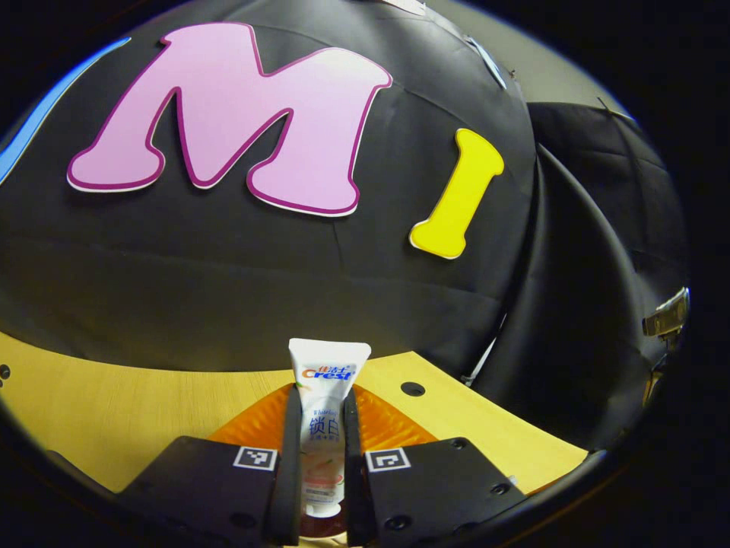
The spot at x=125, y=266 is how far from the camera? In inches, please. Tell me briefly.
Somewhere near 6.8 inches.

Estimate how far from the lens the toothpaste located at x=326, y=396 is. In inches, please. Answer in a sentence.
I'd say 4.7 inches.

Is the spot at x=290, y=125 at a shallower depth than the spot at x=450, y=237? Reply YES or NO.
YES

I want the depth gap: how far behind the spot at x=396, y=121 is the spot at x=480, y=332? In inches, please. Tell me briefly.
Around 15.3 inches, I think.

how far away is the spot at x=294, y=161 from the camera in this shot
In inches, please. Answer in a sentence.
Its depth is about 9.4 inches.

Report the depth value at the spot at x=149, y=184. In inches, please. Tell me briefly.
About 6.3 inches from the camera.

